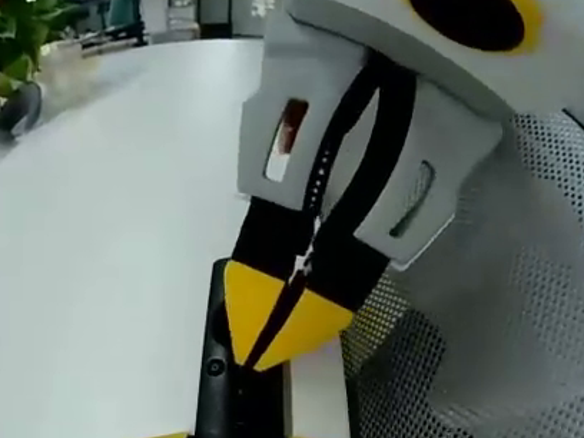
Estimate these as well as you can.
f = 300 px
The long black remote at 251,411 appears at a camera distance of 11.5 centimetres.
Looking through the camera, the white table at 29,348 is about 11.7 centimetres away.
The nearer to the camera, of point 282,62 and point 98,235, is point 282,62.
